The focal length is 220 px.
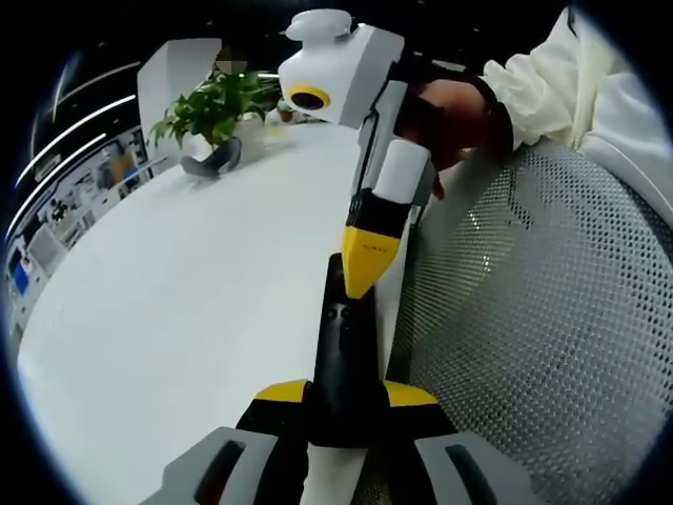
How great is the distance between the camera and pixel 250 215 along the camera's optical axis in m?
0.283

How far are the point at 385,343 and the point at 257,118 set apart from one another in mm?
640

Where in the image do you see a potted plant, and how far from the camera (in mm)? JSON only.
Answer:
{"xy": [216, 105], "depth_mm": 372}

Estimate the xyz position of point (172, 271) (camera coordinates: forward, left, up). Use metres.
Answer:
(0.200, 0.204, -0.002)

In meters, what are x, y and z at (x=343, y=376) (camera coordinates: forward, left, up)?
(0.107, 0.002, -0.055)

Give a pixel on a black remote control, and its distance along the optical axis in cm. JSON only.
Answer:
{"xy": [339, 363], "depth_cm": 11.3}

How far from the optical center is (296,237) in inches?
9.33

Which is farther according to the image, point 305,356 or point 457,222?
point 457,222

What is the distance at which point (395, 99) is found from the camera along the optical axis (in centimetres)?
8.4

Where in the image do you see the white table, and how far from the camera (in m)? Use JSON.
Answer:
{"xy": [179, 305], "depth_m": 0.166}

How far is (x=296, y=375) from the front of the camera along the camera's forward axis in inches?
5.04

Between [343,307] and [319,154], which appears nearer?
[343,307]

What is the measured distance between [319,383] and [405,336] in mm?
71

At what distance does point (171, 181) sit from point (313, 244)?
0.677 meters

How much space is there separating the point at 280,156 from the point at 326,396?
597mm

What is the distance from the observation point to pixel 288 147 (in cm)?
60.8

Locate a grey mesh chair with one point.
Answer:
(547, 316)

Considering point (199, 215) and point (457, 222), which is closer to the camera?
point (457, 222)

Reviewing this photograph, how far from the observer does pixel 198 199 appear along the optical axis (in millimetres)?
353

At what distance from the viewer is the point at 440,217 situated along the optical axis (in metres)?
0.190

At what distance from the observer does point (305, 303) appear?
171 millimetres
